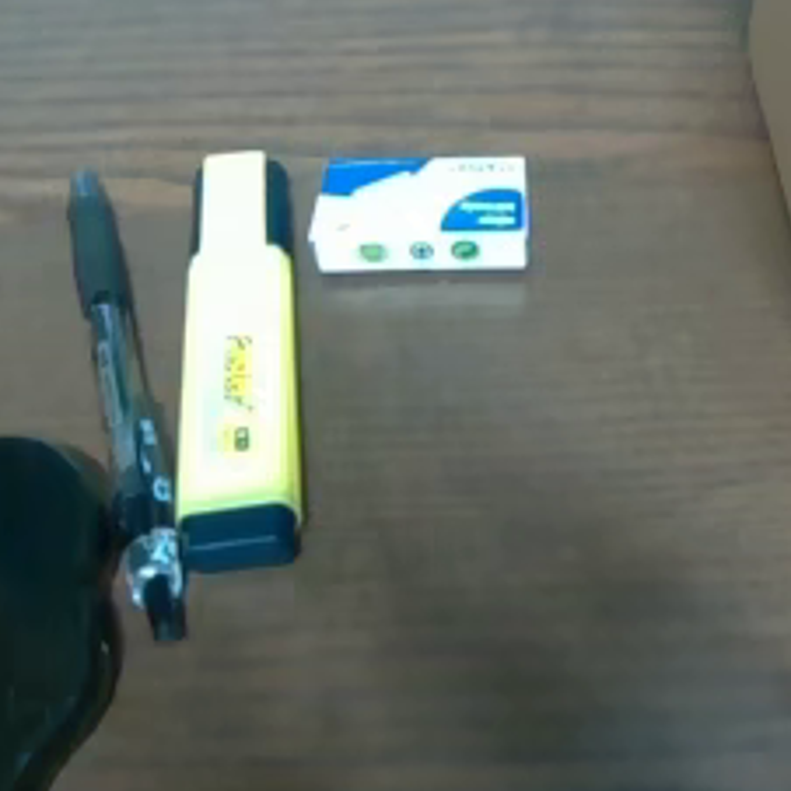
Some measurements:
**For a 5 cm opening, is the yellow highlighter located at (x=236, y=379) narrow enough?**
yes

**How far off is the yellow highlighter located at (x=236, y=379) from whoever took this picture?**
The camera is 25 cm from the yellow highlighter located at (x=236, y=379).

